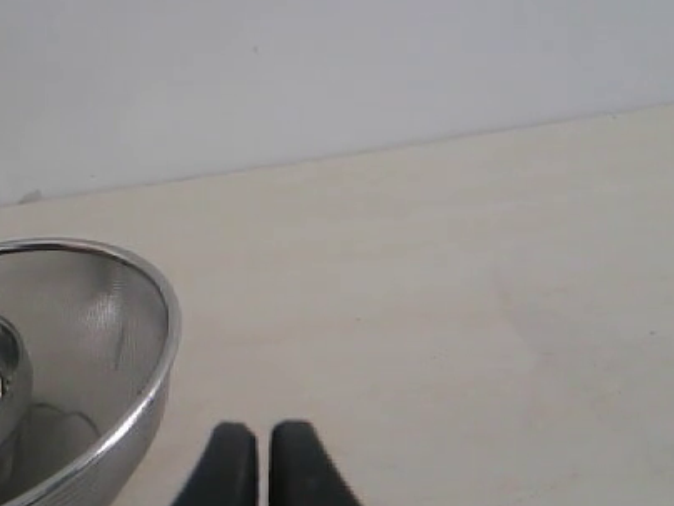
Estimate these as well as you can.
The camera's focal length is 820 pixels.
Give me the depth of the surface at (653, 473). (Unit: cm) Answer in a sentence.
The z-distance from the camera to the surface at (653, 473) is 35.8 cm.

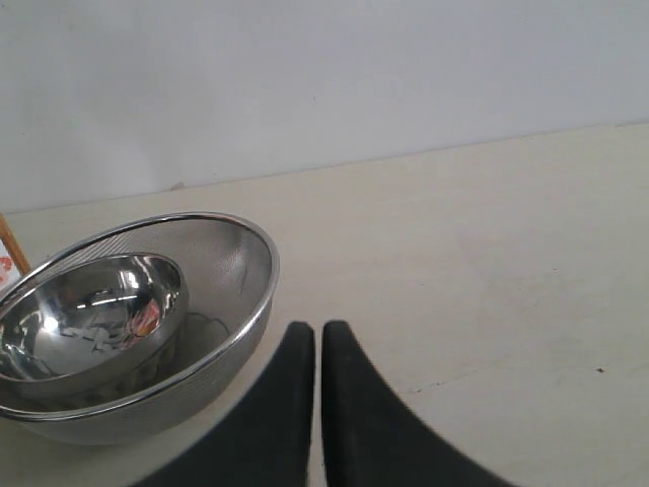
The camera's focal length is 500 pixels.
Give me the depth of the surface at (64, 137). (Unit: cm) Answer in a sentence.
The z-distance from the camera to the surface at (64, 137) is 65.4 cm.

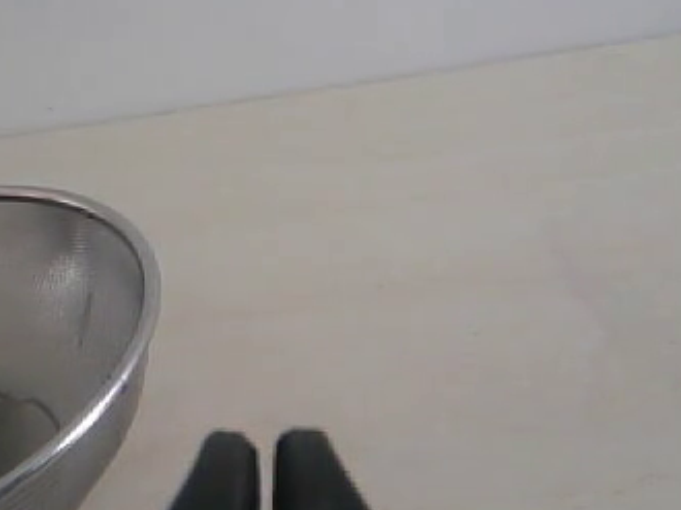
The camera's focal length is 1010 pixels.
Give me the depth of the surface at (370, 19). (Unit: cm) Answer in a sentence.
The z-distance from the camera to the surface at (370, 19) is 66.6 cm.

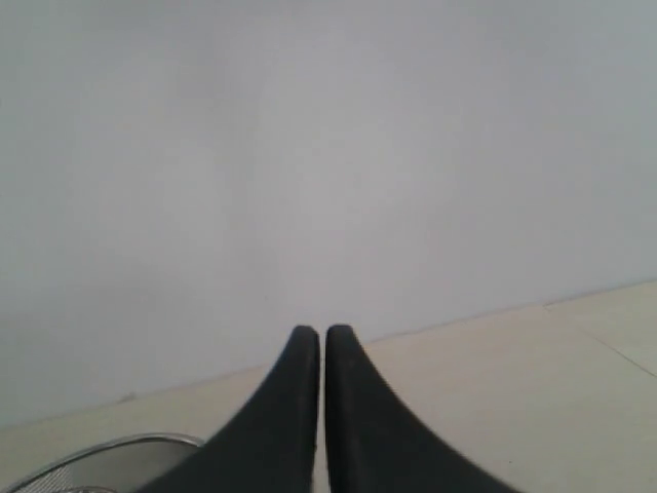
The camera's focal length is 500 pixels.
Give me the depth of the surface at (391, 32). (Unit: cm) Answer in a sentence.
The z-distance from the camera to the surface at (391, 32) is 62.9 cm.

